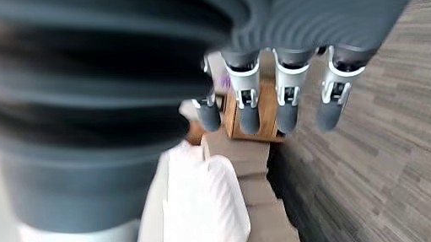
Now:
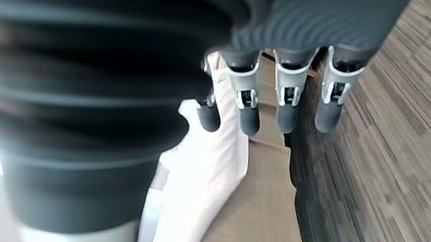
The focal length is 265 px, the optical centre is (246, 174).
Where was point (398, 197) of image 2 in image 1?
[382, 208]
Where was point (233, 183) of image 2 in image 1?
[242, 239]
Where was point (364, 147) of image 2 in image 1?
[341, 178]
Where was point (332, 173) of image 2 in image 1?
[326, 209]
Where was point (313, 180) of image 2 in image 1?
[314, 222]
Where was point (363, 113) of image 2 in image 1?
[330, 153]
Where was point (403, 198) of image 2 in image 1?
[386, 207]
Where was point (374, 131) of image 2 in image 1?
[342, 164]
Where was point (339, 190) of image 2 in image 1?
[337, 221]
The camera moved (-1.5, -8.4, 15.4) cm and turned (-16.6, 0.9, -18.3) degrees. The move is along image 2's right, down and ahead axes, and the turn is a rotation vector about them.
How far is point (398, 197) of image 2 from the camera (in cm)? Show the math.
Match in image 1: (382, 208)
Lens distortion: small
With the camera's turn undone = (382, 208) rotated by (16.6, -0.9, 18.3) degrees = (369, 172)
Shift in x = 369 - 398 = -29 px
Pixels from centre = 369 - 246 = 123 px
Depth = (focal length × move right - pixels from centre × move ahead) / shift = (265 × (-1.5) - 123 × 15.4) / (-29) = (-397.5 - 1894.2) / (-29) = -2291.7 / (-29) = 79.0 cm
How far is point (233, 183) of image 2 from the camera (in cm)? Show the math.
Match in image 1: (242, 239)
Lens distortion: small
With the camera's turn undone = (242, 239) rotated by (16.6, -0.9, 18.3) degrees = (230, 157)
Shift in y = 157 - 183 = -26 px
Pixels from centre = 157 - 174 = -17 px
Depth = (focal length × move down - pixels from centre × move ahead) / shift = (265 × (-8.4) - (-17) × 15.4) / (-26) = (-2226 - (-261.8)) / (-26) = -1964.2 / (-26) = 75.5 cm
